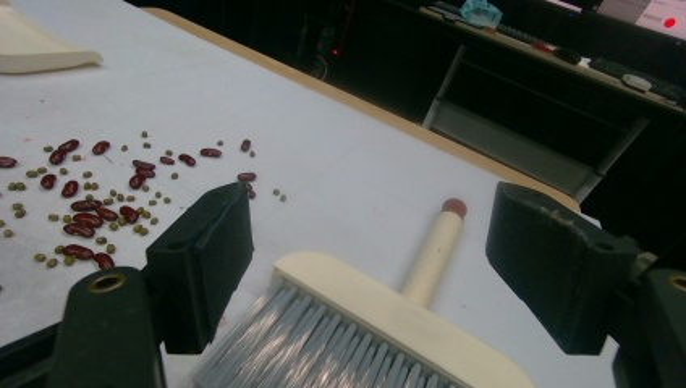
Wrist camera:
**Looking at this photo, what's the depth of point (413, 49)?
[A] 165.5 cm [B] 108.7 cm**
[A] 165.5 cm

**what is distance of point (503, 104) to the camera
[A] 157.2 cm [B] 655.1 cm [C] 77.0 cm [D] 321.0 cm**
[A] 157.2 cm

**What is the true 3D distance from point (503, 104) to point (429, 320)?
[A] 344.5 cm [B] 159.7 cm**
[B] 159.7 cm

